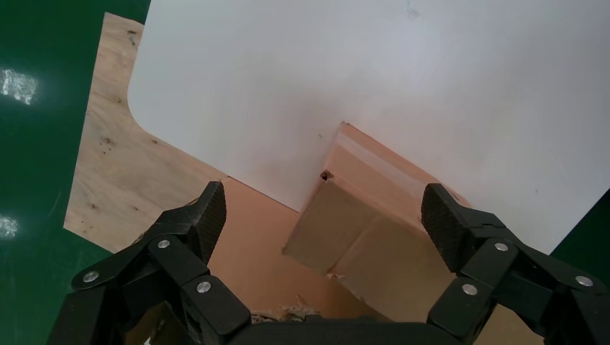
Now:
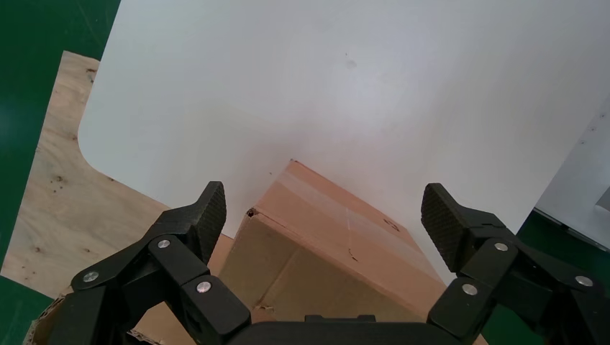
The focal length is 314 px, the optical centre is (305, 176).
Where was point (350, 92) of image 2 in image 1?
[411, 47]
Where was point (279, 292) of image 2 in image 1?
[353, 259]
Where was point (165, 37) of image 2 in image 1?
out of view
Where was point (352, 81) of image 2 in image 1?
[413, 35]
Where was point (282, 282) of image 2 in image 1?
[356, 250]
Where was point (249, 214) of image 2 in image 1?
[323, 177]
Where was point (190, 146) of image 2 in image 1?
[239, 107]
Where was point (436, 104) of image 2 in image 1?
[509, 60]
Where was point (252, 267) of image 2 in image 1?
[325, 233]
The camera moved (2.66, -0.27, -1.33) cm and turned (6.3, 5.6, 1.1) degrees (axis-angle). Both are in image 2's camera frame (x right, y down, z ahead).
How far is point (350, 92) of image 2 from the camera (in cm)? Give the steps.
Match in image 1: (411, 47)
Lens distortion: small
Corrected for the turn = (411, 47) rotated by (-6.3, -5.6, -1.1) degrees = (373, 87)
Shift in x = 373 - 350 = 23 px
Pixels from centre = 373 - 305 = 68 px
Depth = (focal length * move right - pixels from centre * move ahead) / shift = (314 * 2.66 - 68 * (-1.33)) / 23 = (835.24 - (-90.44)) / 23 = 925.68 / 23 = 40.2 cm
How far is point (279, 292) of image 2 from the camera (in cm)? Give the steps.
Match in image 1: (353, 259)
Lens distortion: small
Corrected for the turn = (353, 259) rotated by (-6.3, -5.6, -1.1) degrees = (325, 295)
Shift in x = 325 - 279 = 46 px
Pixels from centre = 325 - 305 = 20 px
Depth = (focal length * move right - pixels from centre * move ahead) / shift = (314 * 2.66 - 20 * (-1.33)) / 46 = (835.24 - (-26.6)) / 46 = 861.84 / 46 = 18.7 cm
